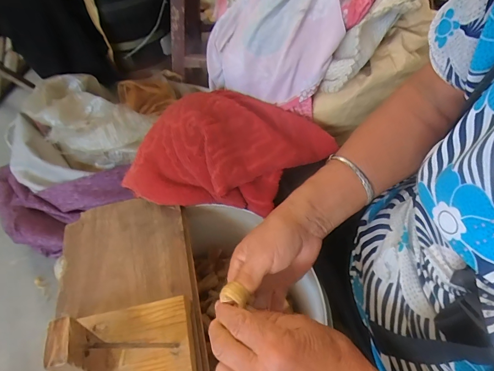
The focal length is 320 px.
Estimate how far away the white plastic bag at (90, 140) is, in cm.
72.3
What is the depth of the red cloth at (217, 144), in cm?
43.4
